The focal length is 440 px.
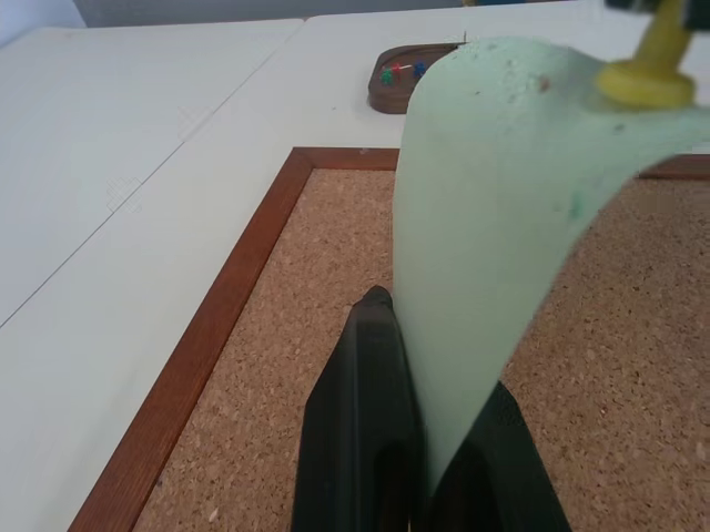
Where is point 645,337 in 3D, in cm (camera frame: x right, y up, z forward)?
(9.5, -2.3, 14.3)

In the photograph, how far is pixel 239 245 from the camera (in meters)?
0.199

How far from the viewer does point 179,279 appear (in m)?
0.204

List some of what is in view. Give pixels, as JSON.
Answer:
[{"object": "pale green note", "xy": [488, 254]}, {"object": "yellow pushpin", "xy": [649, 69]}]

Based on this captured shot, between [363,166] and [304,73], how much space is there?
179mm

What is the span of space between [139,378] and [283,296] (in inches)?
2.49

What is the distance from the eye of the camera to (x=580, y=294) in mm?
158

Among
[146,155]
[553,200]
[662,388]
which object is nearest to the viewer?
[553,200]

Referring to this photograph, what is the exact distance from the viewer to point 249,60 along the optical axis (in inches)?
15.98

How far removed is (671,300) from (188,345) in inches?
6.85

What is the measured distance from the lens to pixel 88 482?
0.140m

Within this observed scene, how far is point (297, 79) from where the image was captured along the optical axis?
36.0cm

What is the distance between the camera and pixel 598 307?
0.153 meters

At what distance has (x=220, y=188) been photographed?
0.255m

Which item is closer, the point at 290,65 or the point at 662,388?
the point at 662,388

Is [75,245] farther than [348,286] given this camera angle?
Yes

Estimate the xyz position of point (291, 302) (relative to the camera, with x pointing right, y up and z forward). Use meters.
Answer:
(-0.026, -0.013, 0.173)

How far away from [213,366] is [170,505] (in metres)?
0.046
